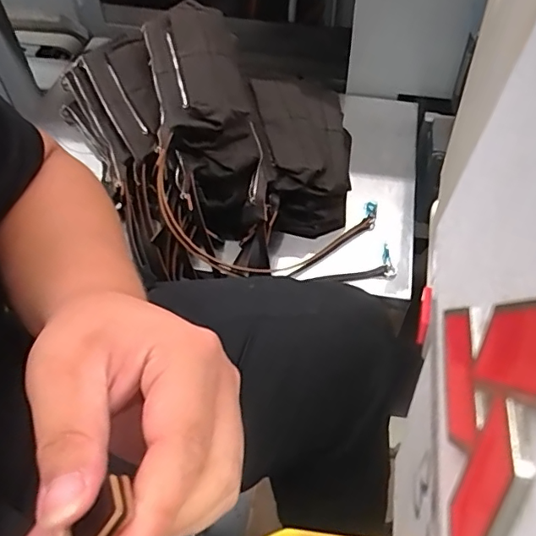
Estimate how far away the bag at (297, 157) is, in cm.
84.0
